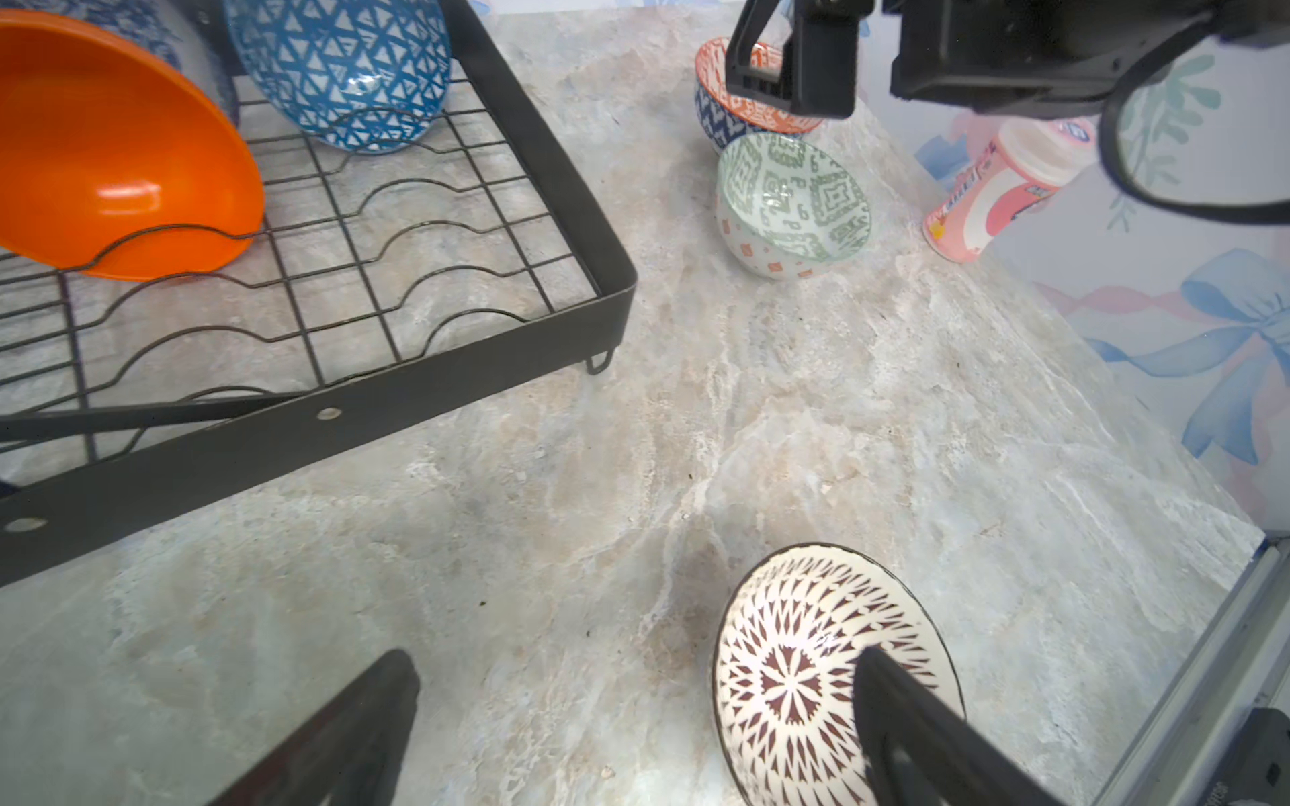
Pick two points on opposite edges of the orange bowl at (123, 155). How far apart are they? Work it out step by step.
True size ≈ 10.7 cm
Edges: (132, 43), (132, 279)
Size in pixels = 279 - 43 = 236 px
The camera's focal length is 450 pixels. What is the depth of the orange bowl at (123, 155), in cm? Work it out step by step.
Distance = focal length * true size / size in pixels = 450 * 10.7 / 236 = 20.4 cm
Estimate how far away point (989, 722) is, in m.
0.255
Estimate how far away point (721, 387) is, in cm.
31.1
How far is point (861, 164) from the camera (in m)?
0.460
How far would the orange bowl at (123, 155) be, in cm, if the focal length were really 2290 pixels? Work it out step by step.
Distance = focal length * true size / size in pixels = 2290 * 10.7 / 236 = 103.8 cm
